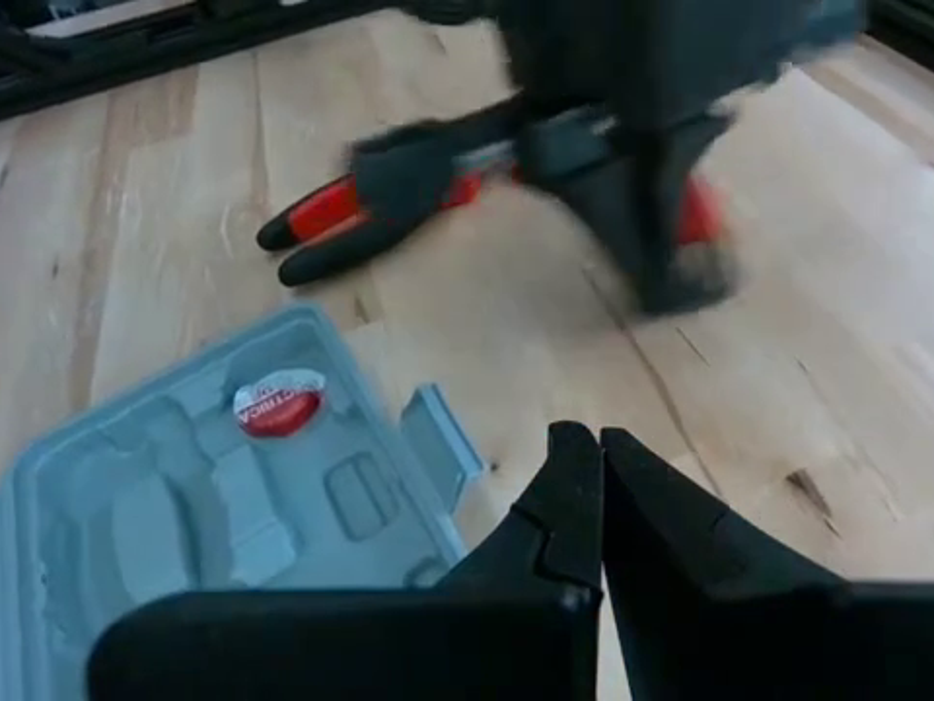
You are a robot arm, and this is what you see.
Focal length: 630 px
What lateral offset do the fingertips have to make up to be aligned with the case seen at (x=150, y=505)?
left 147 millimetres
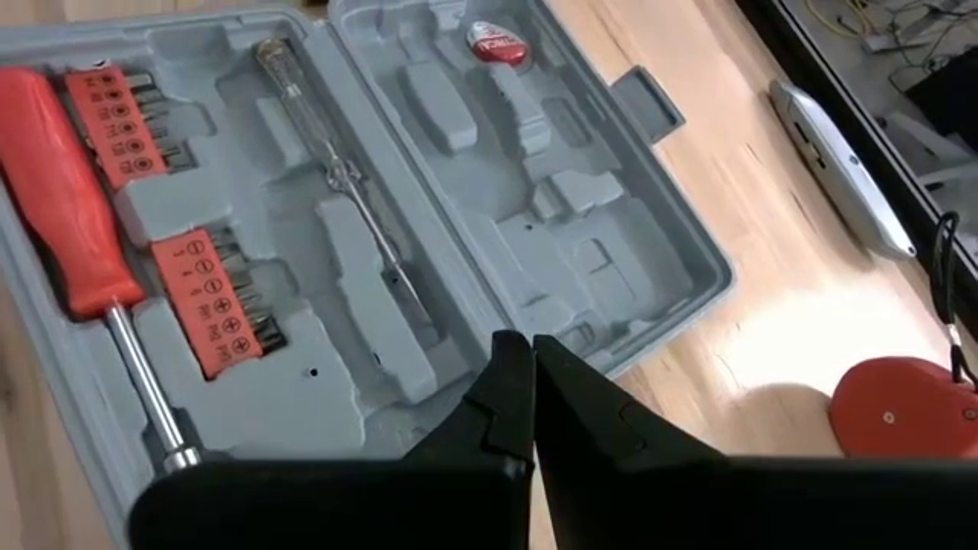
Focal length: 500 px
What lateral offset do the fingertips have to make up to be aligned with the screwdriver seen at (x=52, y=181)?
left 150 millimetres
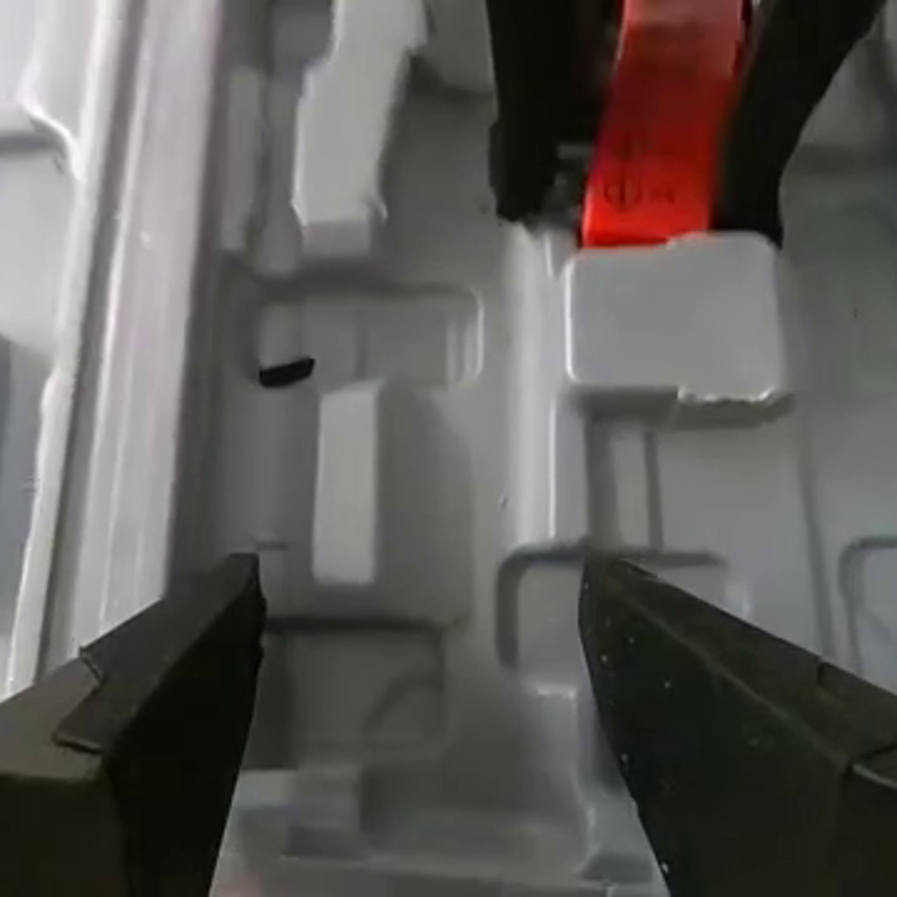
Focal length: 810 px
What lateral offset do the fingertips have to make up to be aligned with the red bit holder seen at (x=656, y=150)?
right 35 millimetres
